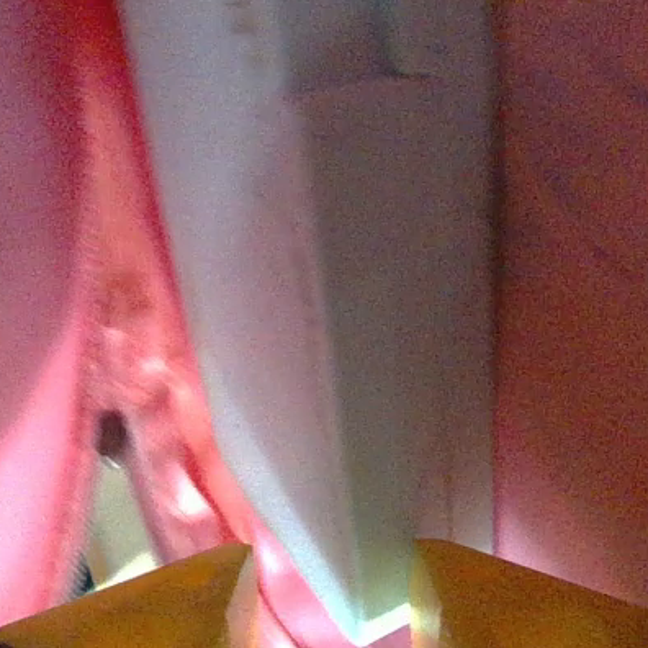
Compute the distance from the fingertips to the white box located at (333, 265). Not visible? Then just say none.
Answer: ~4.8 centimetres
